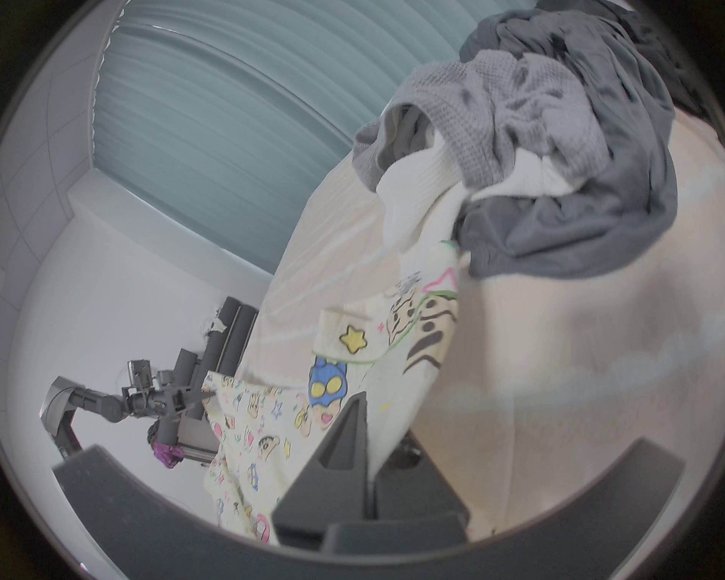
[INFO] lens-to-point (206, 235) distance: 167 cm
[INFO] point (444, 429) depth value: 9 cm
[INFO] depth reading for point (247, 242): 180 cm
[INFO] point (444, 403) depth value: 10 cm
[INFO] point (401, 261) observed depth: 18 cm
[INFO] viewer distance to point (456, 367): 10 cm
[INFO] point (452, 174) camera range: 11 cm
